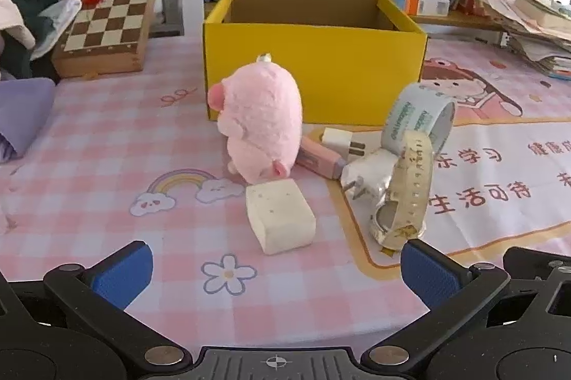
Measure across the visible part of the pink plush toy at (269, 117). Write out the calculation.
True span ~ 7.2 cm
Edges: (221, 133), (301, 108)
Span in the image = sqrt((301 - 221)**2 + (133 - 108)**2) = 84 px
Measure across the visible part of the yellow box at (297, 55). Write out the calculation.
True span ~ 23.6 cm
Edges: (204, 50), (422, 62)
Span in the image = sqrt((422 - 204)**2 + (62 - 50)**2) = 218 px
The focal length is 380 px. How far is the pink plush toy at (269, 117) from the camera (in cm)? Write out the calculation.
Depth = focal length * true span / span in the image = 380 * 7.2 / 84 = 32.6 cm
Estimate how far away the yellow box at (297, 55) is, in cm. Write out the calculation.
Depth = focal length * true span / span in the image = 380 * 23.6 / 218 = 41.1 cm
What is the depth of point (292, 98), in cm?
32.2
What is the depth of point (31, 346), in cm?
5.3
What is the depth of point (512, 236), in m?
0.300
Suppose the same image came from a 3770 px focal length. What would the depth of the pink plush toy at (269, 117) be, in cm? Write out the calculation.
Depth = focal length * true span / span in the image = 3770 * 7.2 / 84 = 323.1 cm
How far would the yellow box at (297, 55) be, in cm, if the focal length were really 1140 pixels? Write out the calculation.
Depth = focal length * true span / span in the image = 1140 * 23.6 / 218 = 123.4 cm
